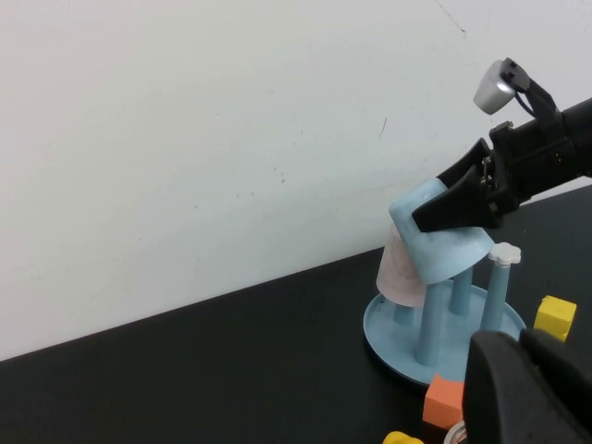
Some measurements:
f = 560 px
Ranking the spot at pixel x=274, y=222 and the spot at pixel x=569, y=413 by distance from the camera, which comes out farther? The farther one is the spot at pixel x=274, y=222.
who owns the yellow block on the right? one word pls Unknown
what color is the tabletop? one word Black
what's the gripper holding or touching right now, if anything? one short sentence The black gripper at the upper right is touching a light blue cup.
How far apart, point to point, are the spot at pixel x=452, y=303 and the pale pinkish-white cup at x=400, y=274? That's roughly 12.2 cm.
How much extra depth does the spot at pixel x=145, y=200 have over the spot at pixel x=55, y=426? My estimate is 8.8 cm.
